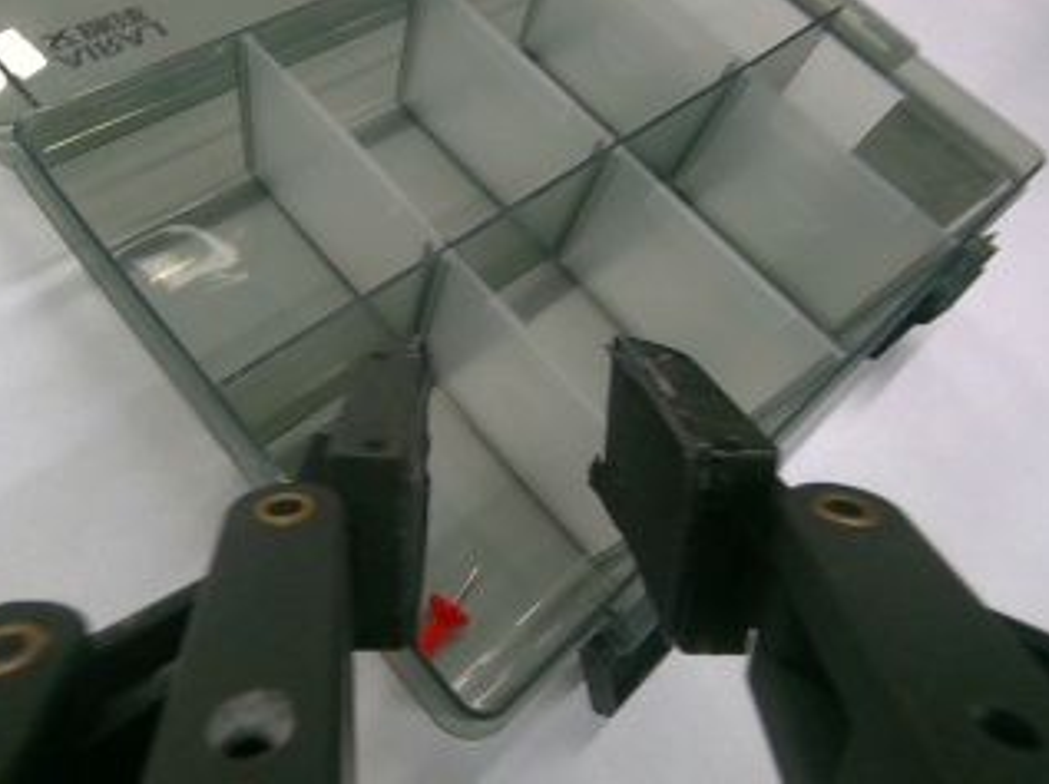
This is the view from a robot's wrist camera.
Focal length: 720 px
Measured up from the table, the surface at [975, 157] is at 0.034 m.
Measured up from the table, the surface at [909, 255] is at 0.034 m.
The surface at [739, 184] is 0.017 m above the table.
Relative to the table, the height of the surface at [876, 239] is 0.032 m.
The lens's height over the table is 0.148 m.
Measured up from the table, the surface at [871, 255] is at 0.028 m.
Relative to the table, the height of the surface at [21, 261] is 0.000 m.
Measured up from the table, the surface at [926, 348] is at 0.000 m.
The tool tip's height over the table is 0.046 m.
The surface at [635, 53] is 0.025 m above the table.
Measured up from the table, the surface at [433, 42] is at 0.028 m.
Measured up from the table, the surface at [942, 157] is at 0.029 m.
